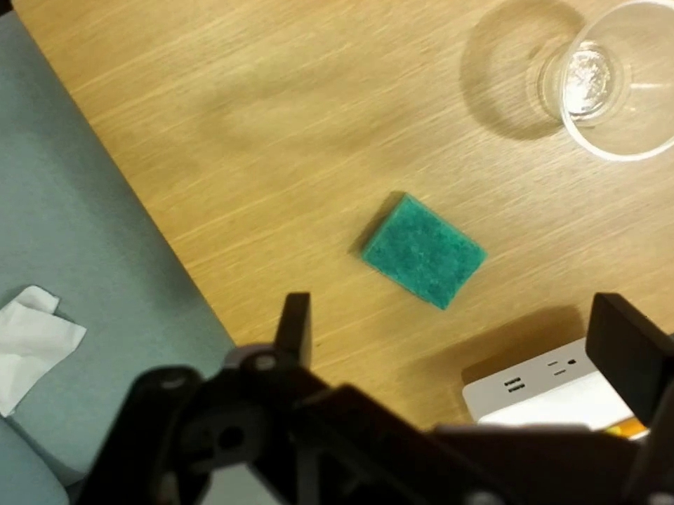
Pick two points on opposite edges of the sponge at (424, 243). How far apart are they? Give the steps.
Actual size ~ 6.2 cm
Edges: (396, 283), (443, 219)
Size in pixels = sqrt((443 - 396)**2 + (283 - 219)**2) = 79 px
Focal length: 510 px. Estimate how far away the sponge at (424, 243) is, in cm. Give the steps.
Distance from the camera = focal length * actual size / size in pixels = 510 * 6.2 / 79 = 40.0 cm
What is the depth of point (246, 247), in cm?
40.9
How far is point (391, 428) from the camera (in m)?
0.09
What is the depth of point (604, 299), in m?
0.15
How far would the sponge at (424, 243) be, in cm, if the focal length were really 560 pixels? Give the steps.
Distance from the camera = focal length * actual size / size in pixels = 560 * 6.2 / 79 = 43.9 cm
